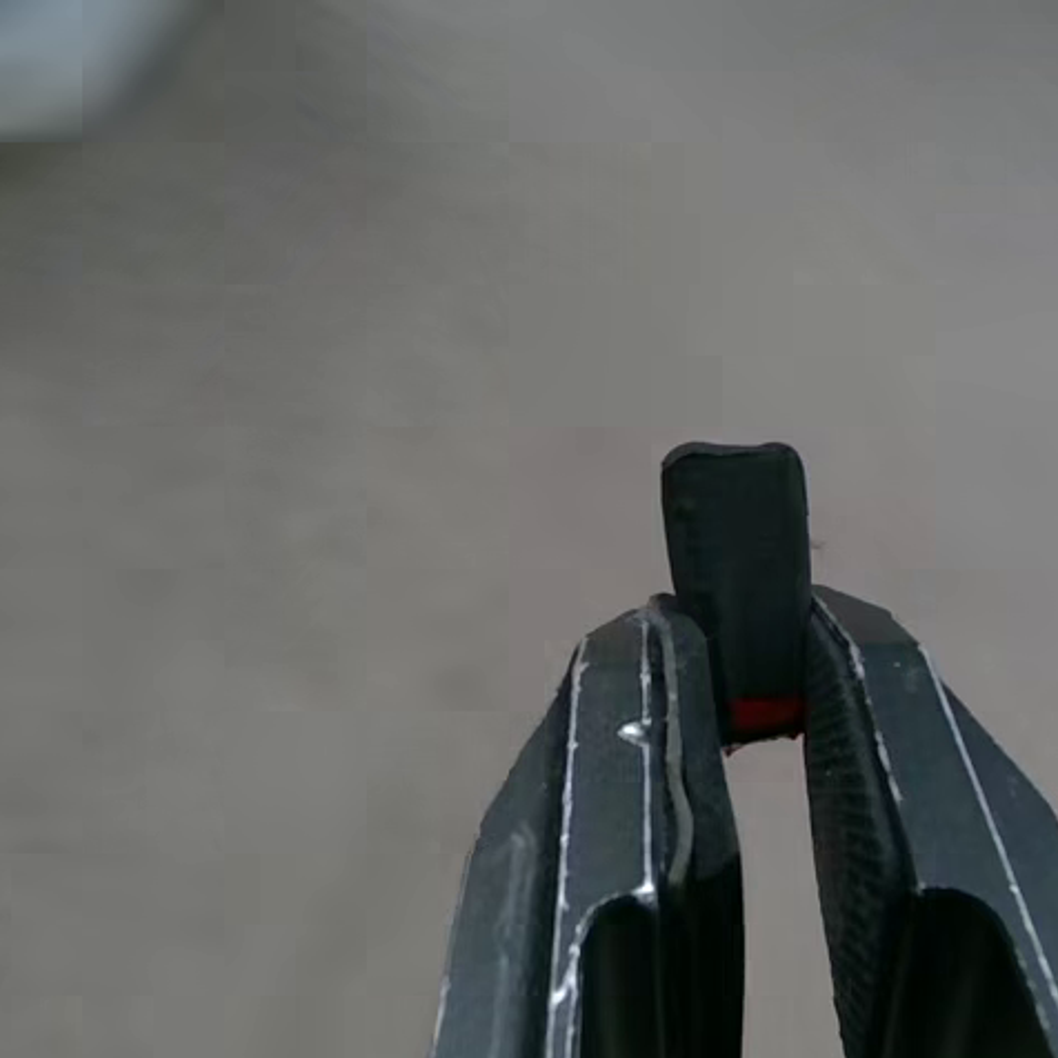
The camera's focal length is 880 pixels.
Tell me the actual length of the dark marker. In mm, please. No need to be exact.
31 millimeters.
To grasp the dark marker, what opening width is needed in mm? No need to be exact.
14 millimeters.
